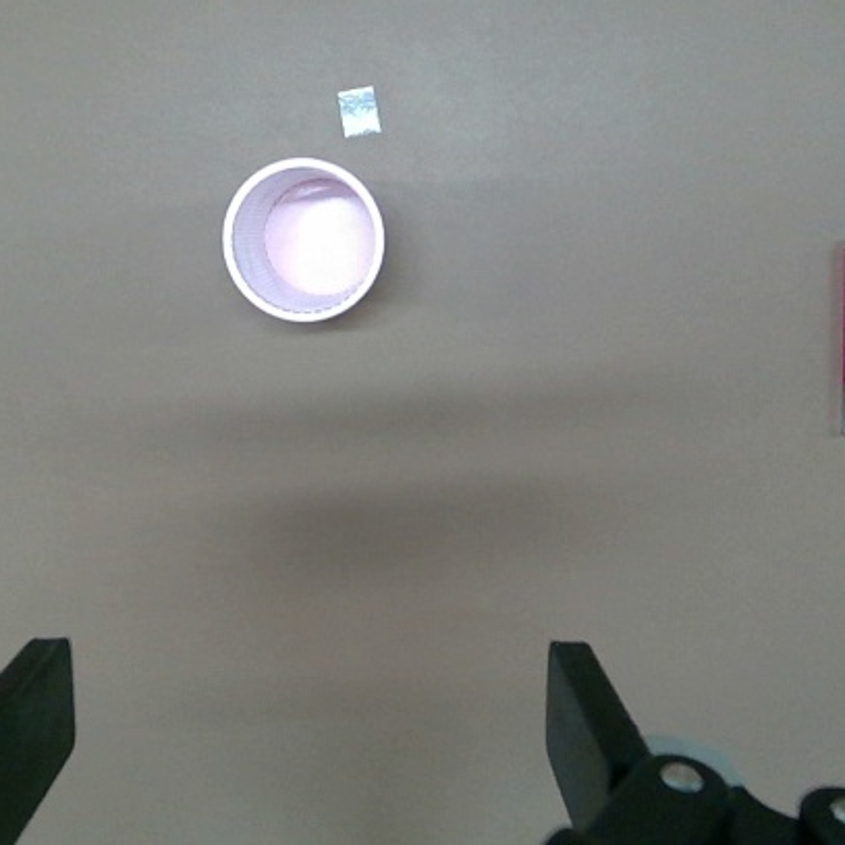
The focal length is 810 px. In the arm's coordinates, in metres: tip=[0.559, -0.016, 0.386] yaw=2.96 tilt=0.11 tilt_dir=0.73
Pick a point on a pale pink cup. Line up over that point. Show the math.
Pale pink cup: at (304, 237)
Going straight down, the gripper lands at: (386, 348)
Gap right in the picture ≈ -0.053 m
Gap up in the picture ≈ 0.076 m
Picture right, in the arm's axes = (cos(yaw), sin(yaw)) = (cos(2.96), sin(2.96)) = (-0.984, 0.181)
Picture up, in the arm's axes = (-sin(yaw), cos(yaw)) = (-0.181, -0.984)
Move = gap right * picture right + gap up * picture up = -0.053 * (-0.984, 0.181) + 0.076 * (-0.181, -0.984) = (0.038, -0.084) m
Goal = tip + move = (0.559, -0.016) + (0.038, -0.084) = (0.597, -0.100) m
Length of the move = sqrt(0.038^2 + (-0.084)^2) = 0.092 m
Already lined up (within 0.02 m)? 0.092 >= 0.02, so no
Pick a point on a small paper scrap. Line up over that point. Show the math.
Small paper scrap: at (360, 108)
Going straight down, the gripper lands at: (386, 348)
Gap right in the picture ≈ -0.014 m
Gap up in the picture ≈ 0.158 m
Picture right, in the arm's axes = (cos(yaw), sin(yaw)) = (cos(2.96), sin(2.96)) = (-0.984, 0.181)
Picture up, in the arm's axes = (-sin(yaw), cos(yaw)) = (-0.181, -0.984)
Move = gap right * picture right + gap up * picture up = -0.014 * (-0.984, 0.181) + 0.158 * (-0.181, -0.984) = (-0.015, -0.158) m
Goal = tip + move = (0.559, -0.016) + (-0.015, -0.158) = (0.544, -0.174) m
Length of the move = sqrt((-0.015)^2 + (-0.158)^2) = 0.159 m
Already lined up (within 0.02 m)? 0.159 >= 0.02, so no
